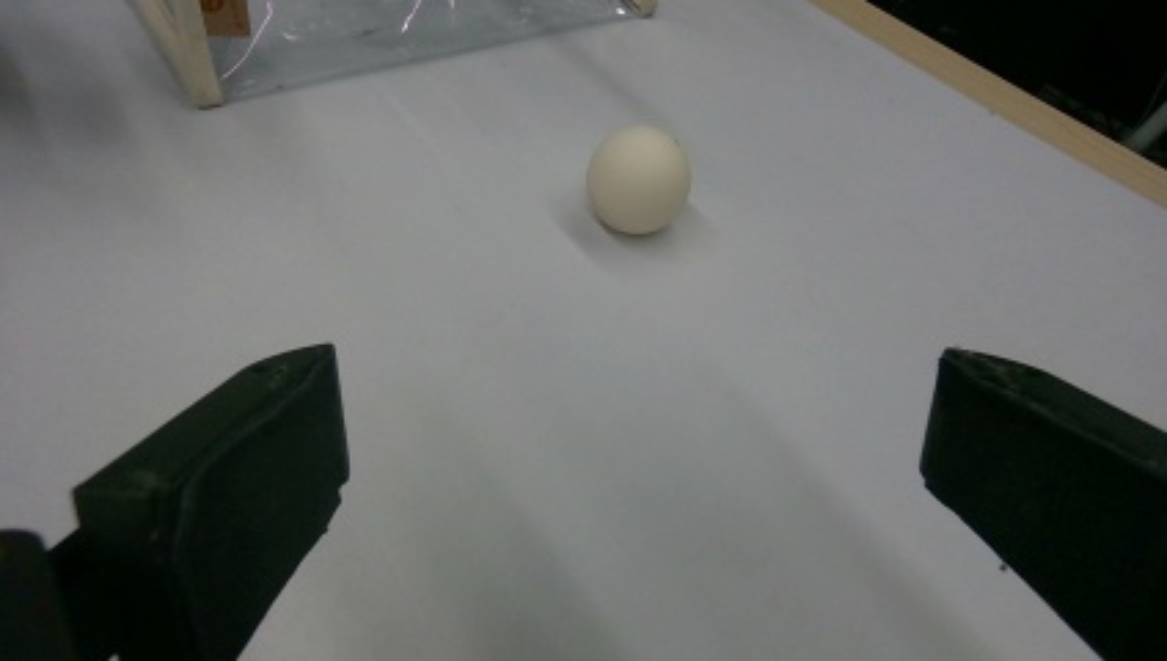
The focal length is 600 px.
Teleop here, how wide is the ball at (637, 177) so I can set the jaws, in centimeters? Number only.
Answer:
3.8
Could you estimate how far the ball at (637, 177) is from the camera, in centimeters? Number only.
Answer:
21.3
